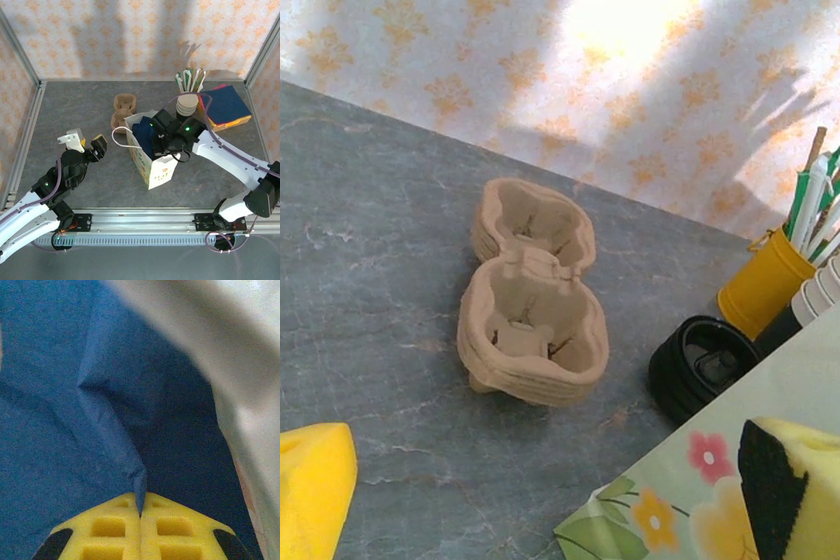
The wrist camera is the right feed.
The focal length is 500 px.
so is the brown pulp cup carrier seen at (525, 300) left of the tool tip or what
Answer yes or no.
Yes.
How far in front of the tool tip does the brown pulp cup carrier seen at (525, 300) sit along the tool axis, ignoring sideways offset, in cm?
26.7 cm.
